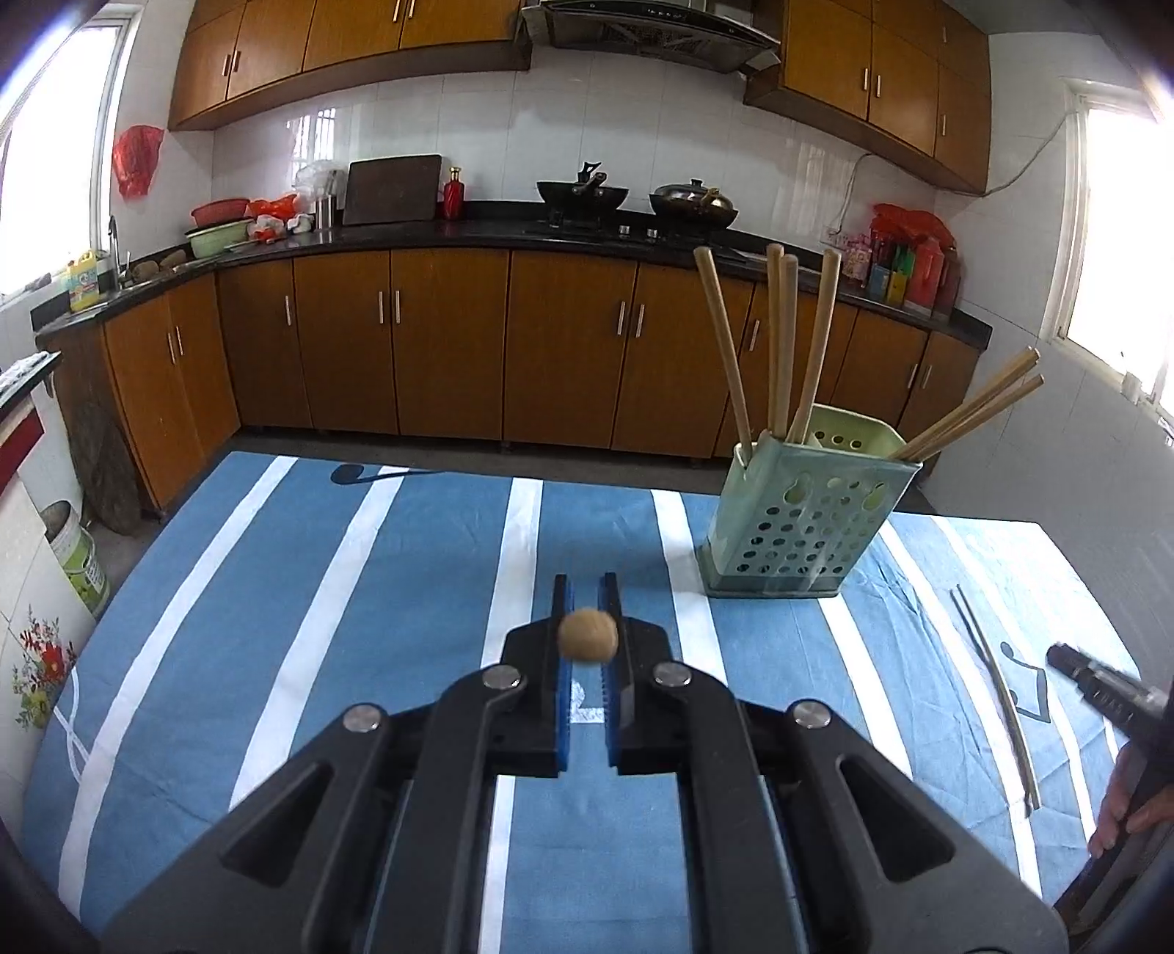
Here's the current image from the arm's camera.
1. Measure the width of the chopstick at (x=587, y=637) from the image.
About 1.3 cm.
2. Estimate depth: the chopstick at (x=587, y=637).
About 9.0 cm.
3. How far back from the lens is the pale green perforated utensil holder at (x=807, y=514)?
About 28.4 cm.
